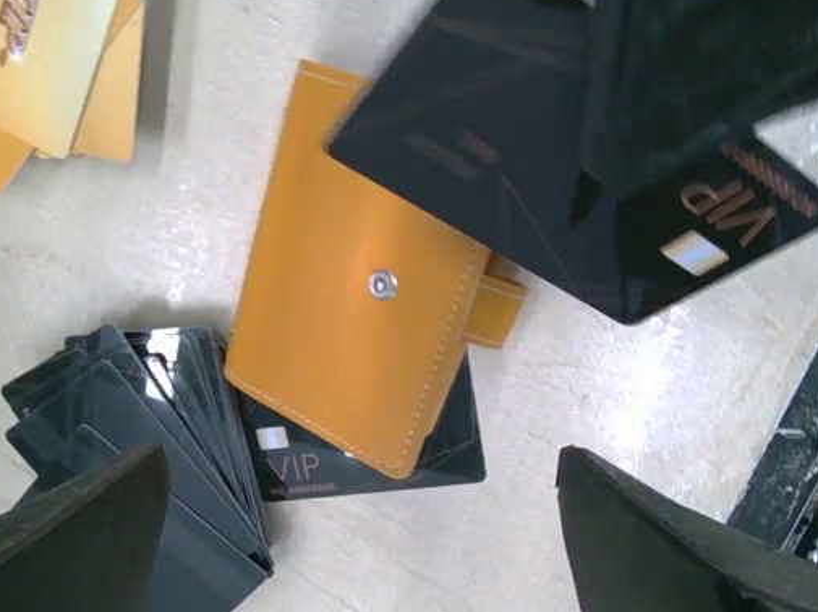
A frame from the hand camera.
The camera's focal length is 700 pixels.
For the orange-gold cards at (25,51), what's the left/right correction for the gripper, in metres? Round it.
0.10 left

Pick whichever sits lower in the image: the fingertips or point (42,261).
the fingertips

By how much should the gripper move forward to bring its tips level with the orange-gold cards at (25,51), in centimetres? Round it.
12

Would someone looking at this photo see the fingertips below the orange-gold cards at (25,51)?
yes

